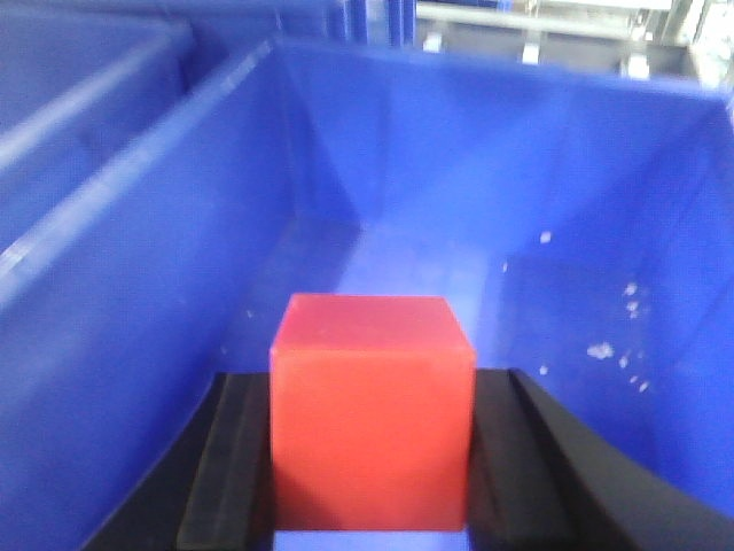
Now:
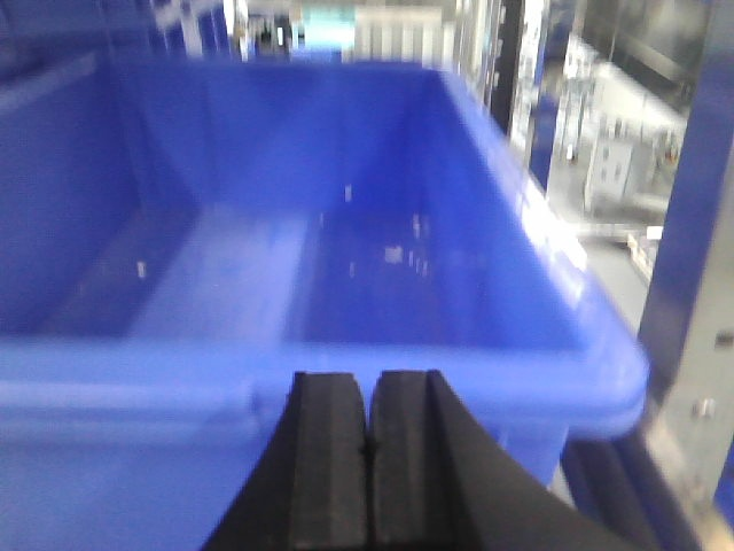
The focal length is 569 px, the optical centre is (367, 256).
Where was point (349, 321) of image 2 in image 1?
hidden
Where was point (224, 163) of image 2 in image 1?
[395, 177]
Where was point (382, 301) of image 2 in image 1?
hidden
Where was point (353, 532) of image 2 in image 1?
on the gripper
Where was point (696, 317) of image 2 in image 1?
out of view
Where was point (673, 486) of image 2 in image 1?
out of view
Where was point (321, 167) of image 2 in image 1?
[518, 199]
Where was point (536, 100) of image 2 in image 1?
out of view
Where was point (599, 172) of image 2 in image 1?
out of view
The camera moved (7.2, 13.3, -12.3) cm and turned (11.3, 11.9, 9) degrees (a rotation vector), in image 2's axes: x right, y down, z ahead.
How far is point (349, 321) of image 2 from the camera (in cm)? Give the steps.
Match in image 1: hidden, so can't triangulate
Depth ≈ 46.3 cm
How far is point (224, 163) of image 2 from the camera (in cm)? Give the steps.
Match in image 1: (395, 177)
Lens distortion: small
Without the rotation = (395, 177) rotated by (-11.3, -11.9, -9) degrees = (272, 295)
Parallax in y = 295 − 163 = 132 px
Pixels from centre = 295 − 256 = 39 px
Depth = (focal length × move down − pixels from centre × move ahead) ÷ parallax = (569 × 13.3 − 39 × (-12.3)) ÷ 132 = (7567.7 − (-479.7)) ÷ 132 = 8047.4 ÷ 132 = 61.0 cm
